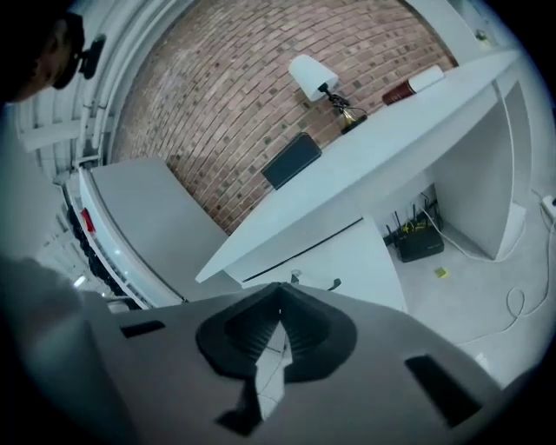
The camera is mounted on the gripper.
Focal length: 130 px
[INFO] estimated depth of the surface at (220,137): 0.66 metres
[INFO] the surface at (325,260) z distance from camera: 0.23 metres
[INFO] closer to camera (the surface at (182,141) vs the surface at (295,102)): The surface at (295,102)
